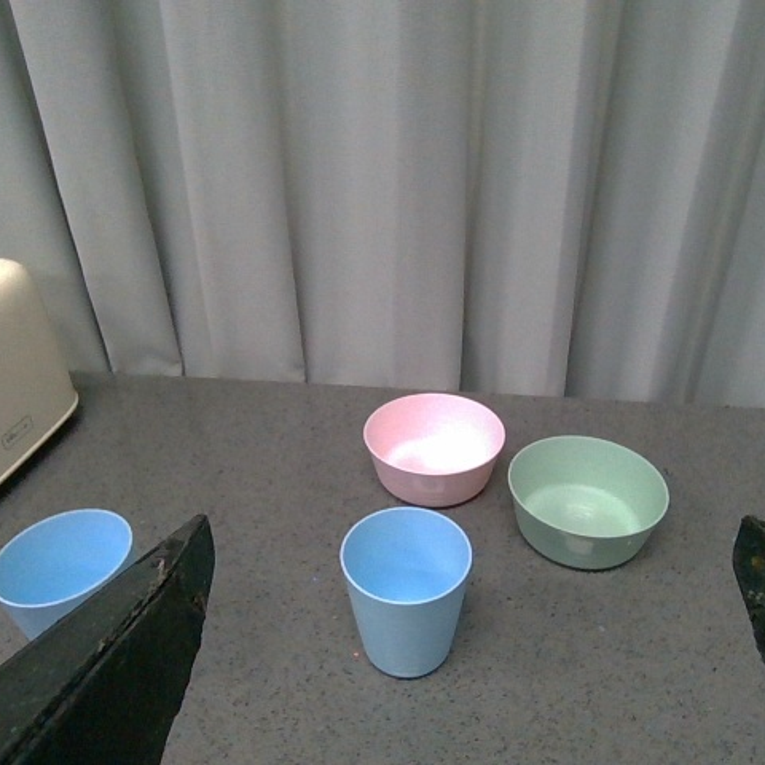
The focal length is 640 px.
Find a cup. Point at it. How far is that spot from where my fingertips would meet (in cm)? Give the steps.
Where the fingertips would meet: pixel (458, 532), depth ≈ 10.0 cm
Cup: pixel (405, 557), depth ≈ 41.4 cm
Forward = object depth - fingertip depth = 41.4 - 10.0 = 31.4 cm
Right of the fingertips ≈ -1.0 cm
Down from the fingertips ≈ 8.6 cm
Distance = √(forward² + right² + down²) = √(31.4² + (-1.0)² + 8.6²) = 32.6 cm
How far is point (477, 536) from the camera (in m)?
0.493
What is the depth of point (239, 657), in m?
0.401
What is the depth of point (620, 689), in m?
0.379
